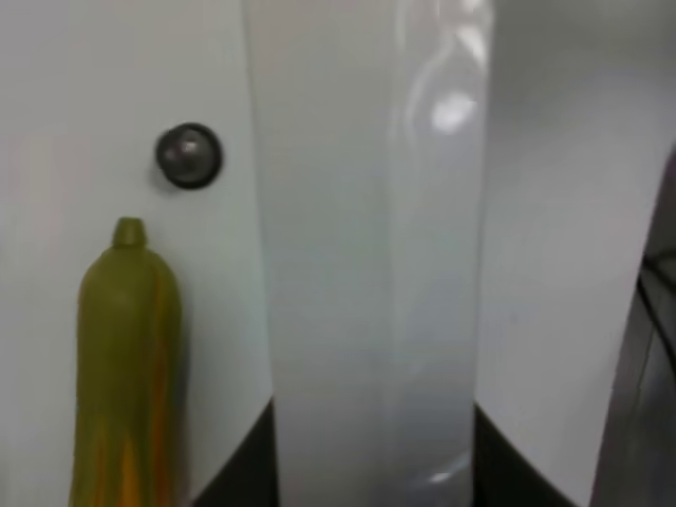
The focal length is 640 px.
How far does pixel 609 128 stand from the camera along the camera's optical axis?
31.2cm

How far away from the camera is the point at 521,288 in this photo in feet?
1.017

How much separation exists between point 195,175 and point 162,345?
83mm

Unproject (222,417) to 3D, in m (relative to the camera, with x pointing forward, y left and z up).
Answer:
(0.314, 0.056, -0.082)

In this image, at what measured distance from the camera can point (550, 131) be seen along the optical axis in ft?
1.029

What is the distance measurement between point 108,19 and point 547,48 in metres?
0.217

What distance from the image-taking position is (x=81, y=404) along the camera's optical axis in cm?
26.6

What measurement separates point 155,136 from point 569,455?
25.1 centimetres

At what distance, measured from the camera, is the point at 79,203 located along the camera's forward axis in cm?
31.8

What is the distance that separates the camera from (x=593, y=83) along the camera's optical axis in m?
0.314

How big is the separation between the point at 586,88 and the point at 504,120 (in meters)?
0.042

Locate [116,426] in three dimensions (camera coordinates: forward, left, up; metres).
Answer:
(0.262, 0.089, -0.071)

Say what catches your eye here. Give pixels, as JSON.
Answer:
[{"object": "carton", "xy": [370, 265]}]

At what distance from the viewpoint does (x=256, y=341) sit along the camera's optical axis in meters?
0.316

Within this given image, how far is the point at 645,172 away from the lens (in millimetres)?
311
